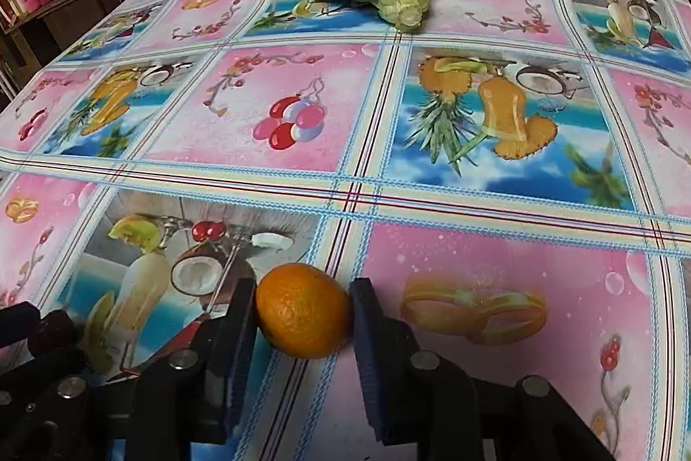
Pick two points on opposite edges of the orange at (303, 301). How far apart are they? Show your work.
True size ≈ 2.8 cm
Endpoints: (303, 264), (303, 358)
Apparent size = 358 − 264 = 94 px
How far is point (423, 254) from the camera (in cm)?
13.4
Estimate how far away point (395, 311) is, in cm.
12.3
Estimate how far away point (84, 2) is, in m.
1.120
